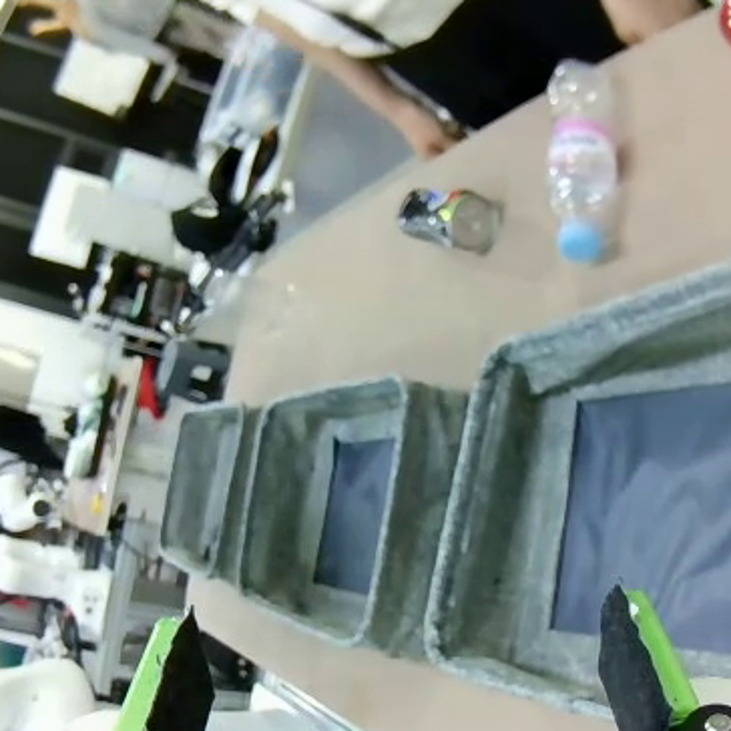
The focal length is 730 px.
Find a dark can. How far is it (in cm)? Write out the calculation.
Location: (452, 219)
Opposite edges: (445, 245), (454, 191)
Apparent size = sqrt((454 - 445)^2 + (245 - 191)^2) = 55 px
True size ≈ 4.9 cm
Depth = focal length * true size / apparent size = 730 * 4.9 / 55 = 65.0 cm
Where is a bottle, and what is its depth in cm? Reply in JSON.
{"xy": [581, 95], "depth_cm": 50.9}
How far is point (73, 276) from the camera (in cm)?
542.9
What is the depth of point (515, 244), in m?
0.612
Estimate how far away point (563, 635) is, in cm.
45.2
